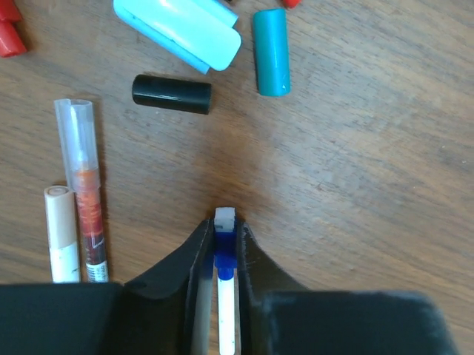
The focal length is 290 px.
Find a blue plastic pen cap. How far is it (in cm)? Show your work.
Location: (270, 37)
Edge pixels: (255, 54), (288, 51)
Apparent span = √((288 − 255)² + (54 − 51)²) = 33 px
Physical span ≈ 1.2 cm
Distance from the camera = focal length × physical span ÷ apparent span = 290 × 1.2 ÷ 33 = 10.5 cm
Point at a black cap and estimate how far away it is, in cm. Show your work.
Location: (173, 94)
Edge pixels: (132, 89), (210, 99)
Apparent span = √((210 − 132)² + (99 − 89)²) = 79 px
Physical span ≈ 3.1 cm
Distance from the camera = focal length × physical span ÷ apparent span = 290 × 3.1 ÷ 79 = 11.4 cm
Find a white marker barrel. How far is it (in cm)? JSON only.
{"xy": [60, 203], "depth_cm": 13.3}
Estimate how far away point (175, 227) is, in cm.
15.1
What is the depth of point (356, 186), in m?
0.14
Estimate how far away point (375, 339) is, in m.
0.03
